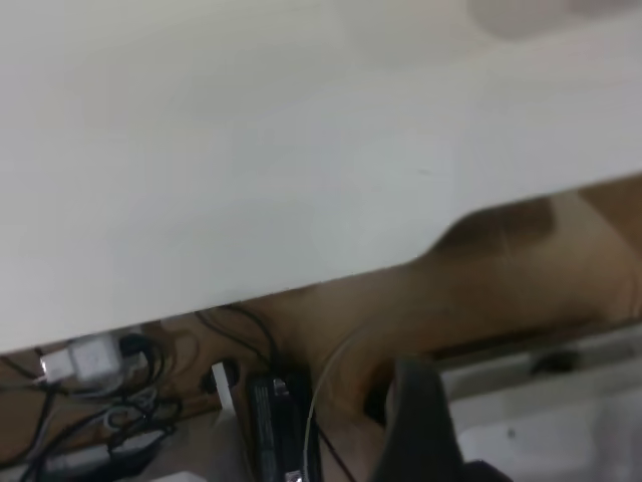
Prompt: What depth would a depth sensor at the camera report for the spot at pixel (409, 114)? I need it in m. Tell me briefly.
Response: It's roughly 0.430 meters from the lens.

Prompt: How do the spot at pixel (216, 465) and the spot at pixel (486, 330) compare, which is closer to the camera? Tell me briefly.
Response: The spot at pixel (216, 465) is the nearer one.

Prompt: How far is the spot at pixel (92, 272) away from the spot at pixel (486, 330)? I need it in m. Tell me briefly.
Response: Estimated: 1.026 meters.

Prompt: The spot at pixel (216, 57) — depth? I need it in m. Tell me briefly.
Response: 0.427 meters from the camera.

